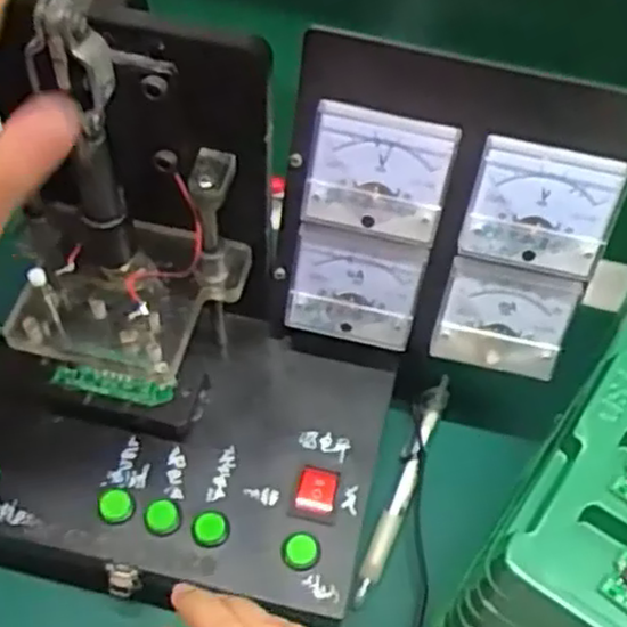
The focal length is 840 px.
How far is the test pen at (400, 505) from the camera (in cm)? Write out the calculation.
Edge pixels: (442, 377), (359, 607)
Real span parallel to the image plane ≈ 13.9 cm
Apparent span = √((442 − 359)² + (607 − 377)²) = 245 px
Distance from the camera = focal length × real span / apparent span = 840 × 13.9 / 245 = 47.7 cm
